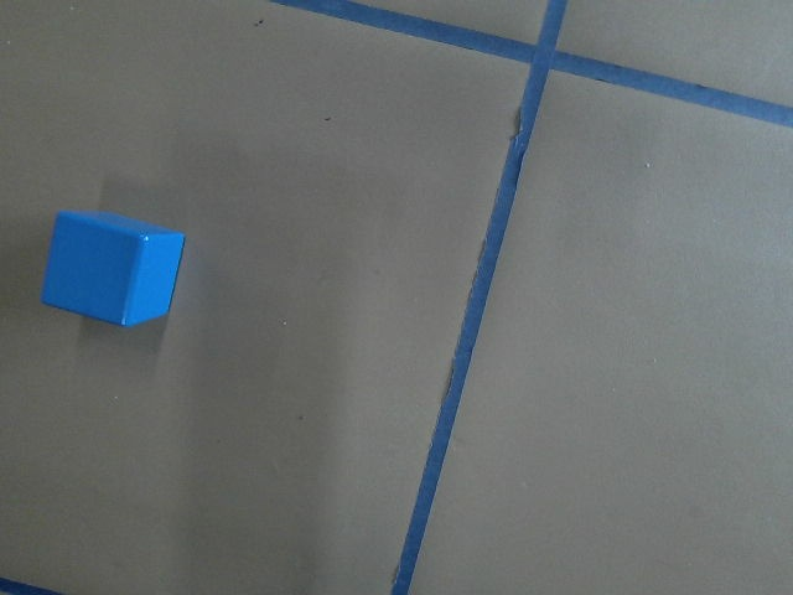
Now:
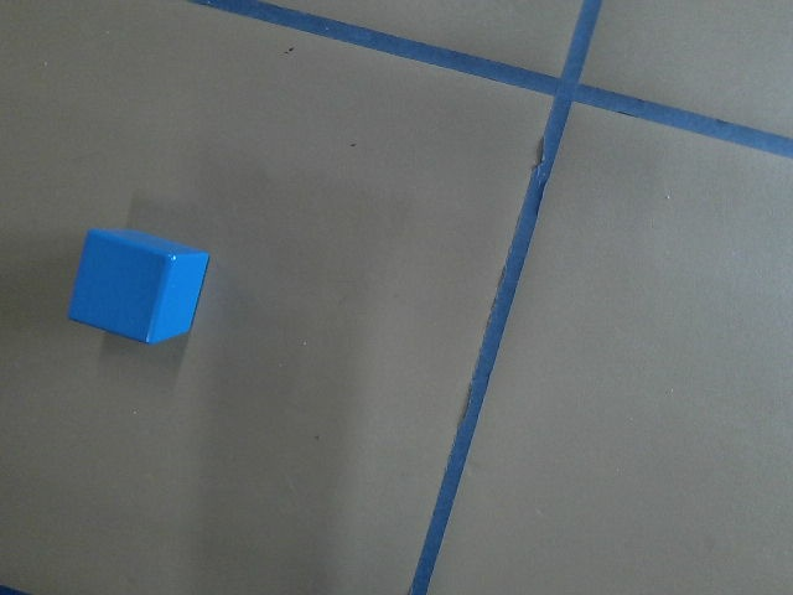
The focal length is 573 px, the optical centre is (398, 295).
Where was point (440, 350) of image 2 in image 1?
[421, 326]
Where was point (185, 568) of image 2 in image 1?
[172, 551]
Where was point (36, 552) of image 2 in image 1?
[22, 539]
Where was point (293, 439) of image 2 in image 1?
[276, 419]
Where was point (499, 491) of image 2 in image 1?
[485, 465]
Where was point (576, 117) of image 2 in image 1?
[553, 85]
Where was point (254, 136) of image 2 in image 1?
[226, 113]
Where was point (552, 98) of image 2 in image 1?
[528, 66]
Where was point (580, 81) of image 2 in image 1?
[556, 48]
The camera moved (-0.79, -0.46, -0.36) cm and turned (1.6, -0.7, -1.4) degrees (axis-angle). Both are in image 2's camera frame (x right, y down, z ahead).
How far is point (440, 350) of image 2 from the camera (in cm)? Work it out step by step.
In image 1: (421, 326)
Lens distortion: small
Without the rotation = (421, 326) rotated by (-1.6, 0.7, 1.4) degrees = (427, 343)
Disparity in x = 427 - 440 = -13 px
Pixels from centre = 427 - 398 = 29 px
Depth = (focal length · move right - pixels from centre · move ahead) / disparity = (573 · (-0.79) - 29 · (-0.36)) / (-13) = (-452.67 - (-10.44)) / (-13) = -442.23 / (-13) = 34.0 cm
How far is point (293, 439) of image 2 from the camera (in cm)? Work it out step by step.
In image 1: (276, 419)
Lens distortion: small
Without the rotation = (276, 419) rotated by (-1.6, 0.7, 1.4) degrees = (279, 433)
Disparity in x = 279 - 293 = -14 px
Pixels from centre = 279 - 398 = -119 px
Depth = (focal length · move right - pixels from centre · move ahead) / disparity = (573 · (-0.79) - (-119) · (-0.36)) / (-14) = (-452.67 - 42.84) / (-14) = -495.51 / (-14) = 35.4 cm
